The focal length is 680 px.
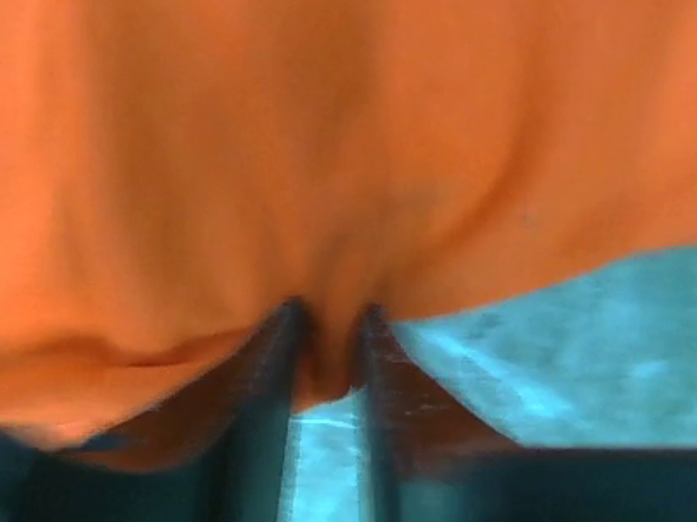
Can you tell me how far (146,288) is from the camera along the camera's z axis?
0.471ft

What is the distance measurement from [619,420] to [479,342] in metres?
0.043

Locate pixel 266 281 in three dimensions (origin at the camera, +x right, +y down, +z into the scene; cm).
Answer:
(-1.8, 0.4, 14.7)

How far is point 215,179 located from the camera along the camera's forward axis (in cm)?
13.8

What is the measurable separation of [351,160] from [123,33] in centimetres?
4.9

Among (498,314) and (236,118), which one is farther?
(498,314)

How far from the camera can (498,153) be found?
0.134 meters

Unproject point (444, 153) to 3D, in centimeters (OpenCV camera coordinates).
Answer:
(1.9, -2.1, 13.4)

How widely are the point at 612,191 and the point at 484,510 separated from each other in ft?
0.386

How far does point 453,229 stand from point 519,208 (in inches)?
0.55

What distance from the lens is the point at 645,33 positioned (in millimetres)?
122

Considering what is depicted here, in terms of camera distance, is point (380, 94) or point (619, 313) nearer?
point (380, 94)

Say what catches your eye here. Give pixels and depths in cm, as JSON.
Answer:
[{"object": "orange cloth", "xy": [323, 78], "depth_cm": 12.9}]

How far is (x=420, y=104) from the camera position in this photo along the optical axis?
0.131 metres

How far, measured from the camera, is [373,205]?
0.139 metres

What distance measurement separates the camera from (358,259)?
0.144 metres

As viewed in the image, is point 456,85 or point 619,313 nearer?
point 456,85

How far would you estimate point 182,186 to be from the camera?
5.42 inches
